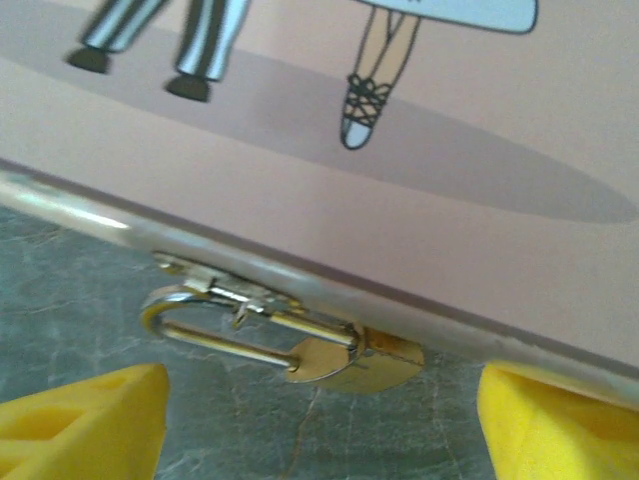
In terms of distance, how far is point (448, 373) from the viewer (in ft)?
0.414

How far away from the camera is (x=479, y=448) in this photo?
0.122m

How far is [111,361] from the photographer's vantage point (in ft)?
0.416

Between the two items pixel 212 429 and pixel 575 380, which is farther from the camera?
pixel 212 429

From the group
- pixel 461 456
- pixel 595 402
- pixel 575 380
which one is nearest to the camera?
pixel 575 380

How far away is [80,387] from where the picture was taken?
78 mm

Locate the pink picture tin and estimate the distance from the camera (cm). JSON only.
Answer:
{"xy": [399, 200], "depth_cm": 5.2}

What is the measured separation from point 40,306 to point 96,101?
109mm

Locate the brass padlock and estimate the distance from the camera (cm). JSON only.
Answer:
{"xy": [349, 362], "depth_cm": 9.2}

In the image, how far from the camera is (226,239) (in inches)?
1.99

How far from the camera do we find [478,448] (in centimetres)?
12.2

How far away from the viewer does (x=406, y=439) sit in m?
0.122

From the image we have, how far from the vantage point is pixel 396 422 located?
0.123 m

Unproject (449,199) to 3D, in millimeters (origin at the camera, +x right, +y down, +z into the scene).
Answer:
(17, -5, 52)

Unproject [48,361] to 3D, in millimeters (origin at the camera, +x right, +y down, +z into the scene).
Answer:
(-90, 41, 127)

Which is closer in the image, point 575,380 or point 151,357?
point 575,380

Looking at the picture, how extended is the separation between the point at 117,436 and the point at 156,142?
0.185 feet

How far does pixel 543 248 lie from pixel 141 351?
122 mm

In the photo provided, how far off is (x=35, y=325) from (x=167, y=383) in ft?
0.224
